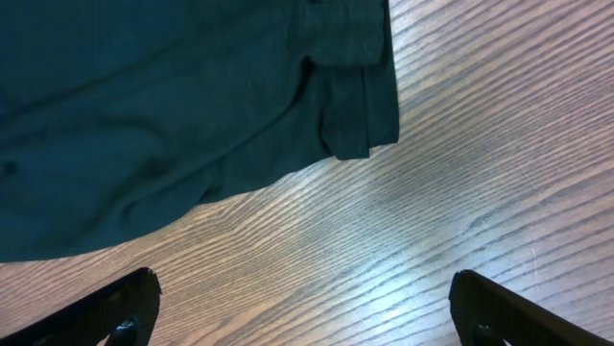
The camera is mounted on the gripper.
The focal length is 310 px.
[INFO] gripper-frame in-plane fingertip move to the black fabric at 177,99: left: 10.1 centimetres, up: 2.1 centimetres
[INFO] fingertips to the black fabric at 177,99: 20.1 centimetres
